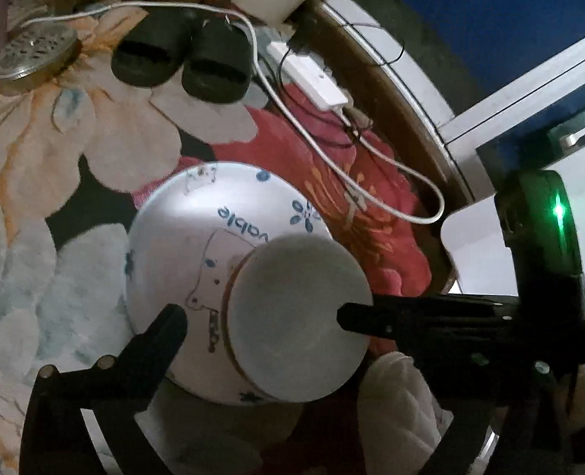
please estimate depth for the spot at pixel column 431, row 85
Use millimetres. 438 millimetres
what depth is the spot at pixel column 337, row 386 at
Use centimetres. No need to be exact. 15 centimetres
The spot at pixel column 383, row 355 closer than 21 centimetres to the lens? No
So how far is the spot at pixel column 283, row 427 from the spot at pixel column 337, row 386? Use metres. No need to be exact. 0.09 metres
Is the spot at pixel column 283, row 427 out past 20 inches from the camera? No
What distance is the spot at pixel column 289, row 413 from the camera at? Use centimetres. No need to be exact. 20 centimetres
